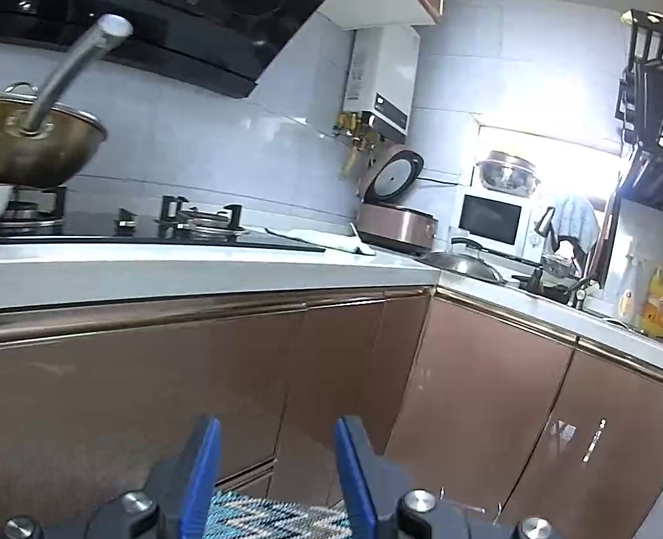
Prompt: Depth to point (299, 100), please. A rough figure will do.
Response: The depth is 53 inches.

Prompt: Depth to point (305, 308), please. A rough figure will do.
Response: The depth is 26 inches.

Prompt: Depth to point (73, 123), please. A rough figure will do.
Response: The depth is 17 inches.

